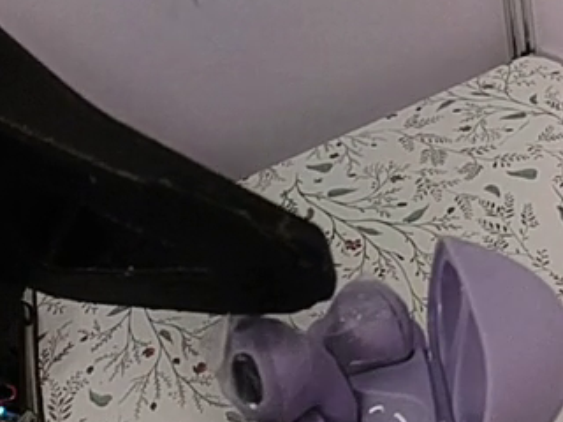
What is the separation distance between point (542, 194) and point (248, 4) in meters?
0.393

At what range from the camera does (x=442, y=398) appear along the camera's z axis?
77 millimetres

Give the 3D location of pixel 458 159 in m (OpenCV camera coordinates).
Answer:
(0.184, -0.053, 0.605)

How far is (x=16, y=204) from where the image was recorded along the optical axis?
9.5cm

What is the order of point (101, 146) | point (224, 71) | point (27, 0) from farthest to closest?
point (224, 71) → point (27, 0) → point (101, 146)

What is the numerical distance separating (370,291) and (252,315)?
0.020 metres

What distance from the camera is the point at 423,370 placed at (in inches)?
3.32

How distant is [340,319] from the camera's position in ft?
0.296

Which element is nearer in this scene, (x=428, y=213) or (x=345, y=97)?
(x=428, y=213)

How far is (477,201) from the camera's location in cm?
54.2

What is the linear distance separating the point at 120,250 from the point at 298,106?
26.45 inches

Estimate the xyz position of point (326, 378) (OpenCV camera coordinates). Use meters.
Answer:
(0.006, 0.022, 0.078)

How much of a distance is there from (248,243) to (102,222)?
4.1 centimetres

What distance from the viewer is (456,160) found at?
0.605m

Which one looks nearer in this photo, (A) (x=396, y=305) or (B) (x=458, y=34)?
(A) (x=396, y=305)

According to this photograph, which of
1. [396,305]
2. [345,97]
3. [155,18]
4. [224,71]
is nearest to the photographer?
[396,305]

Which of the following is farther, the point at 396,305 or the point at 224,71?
the point at 224,71

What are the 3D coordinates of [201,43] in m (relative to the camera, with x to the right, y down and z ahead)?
(-0.095, -0.192, 0.672)

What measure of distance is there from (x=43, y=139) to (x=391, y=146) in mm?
616

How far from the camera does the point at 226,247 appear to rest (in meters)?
0.072

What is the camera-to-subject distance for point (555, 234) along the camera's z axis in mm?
472

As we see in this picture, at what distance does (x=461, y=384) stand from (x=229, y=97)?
66.7 centimetres

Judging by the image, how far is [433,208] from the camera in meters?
0.553
